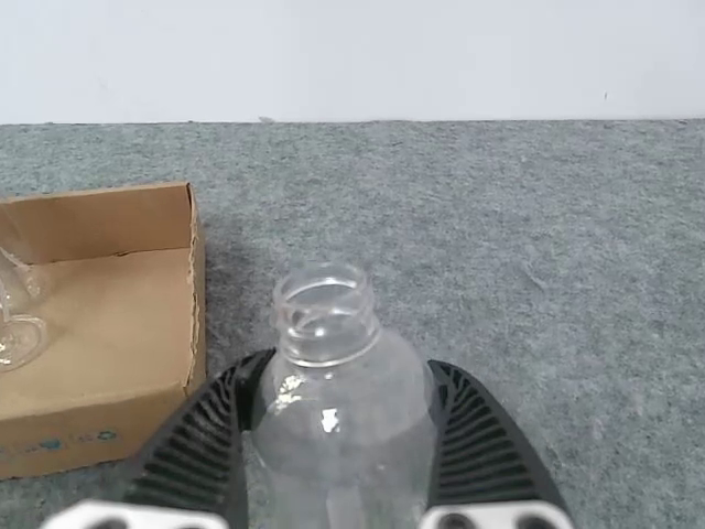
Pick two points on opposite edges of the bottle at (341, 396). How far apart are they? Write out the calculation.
Actual size ≈ 4.1 cm
Edges: (256, 396), (433, 396)
Apparent size = 433 - 256 = 177 px
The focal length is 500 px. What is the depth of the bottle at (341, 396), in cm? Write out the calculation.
Depth = focal length * actual size / apparent size = 500 * 4.1 / 177 = 11.6 cm
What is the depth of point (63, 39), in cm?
42.2
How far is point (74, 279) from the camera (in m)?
0.328
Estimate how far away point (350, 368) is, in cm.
11.1
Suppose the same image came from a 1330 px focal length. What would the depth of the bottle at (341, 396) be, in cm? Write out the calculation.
Depth = focal length * actual size / apparent size = 1330 * 4.1 / 177 = 30.8 cm
